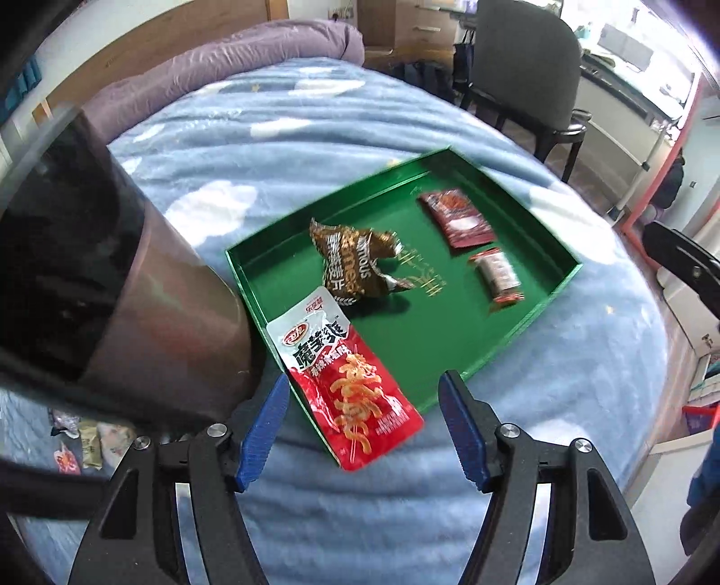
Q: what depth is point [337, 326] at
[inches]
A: 8.4 in
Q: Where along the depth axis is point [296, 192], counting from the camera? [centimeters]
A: 30.7 cm
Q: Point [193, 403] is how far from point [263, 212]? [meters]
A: 0.224 m
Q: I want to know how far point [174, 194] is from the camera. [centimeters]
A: 33.0 cm
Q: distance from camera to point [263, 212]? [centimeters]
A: 29.5 cm
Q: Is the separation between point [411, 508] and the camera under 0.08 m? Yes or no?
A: no
